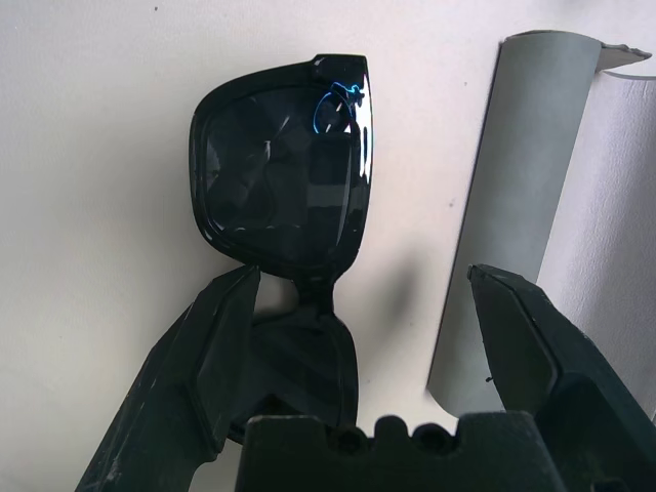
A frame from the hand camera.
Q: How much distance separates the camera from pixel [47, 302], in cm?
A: ~11.6 cm.
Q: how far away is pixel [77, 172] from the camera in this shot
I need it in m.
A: ~0.109 m.
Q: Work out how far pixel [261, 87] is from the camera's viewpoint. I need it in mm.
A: ~115 mm.
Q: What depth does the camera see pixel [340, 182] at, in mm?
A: ~119 mm.
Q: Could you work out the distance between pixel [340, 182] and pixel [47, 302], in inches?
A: ~3.6 in.
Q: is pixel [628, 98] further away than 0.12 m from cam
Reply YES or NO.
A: YES.
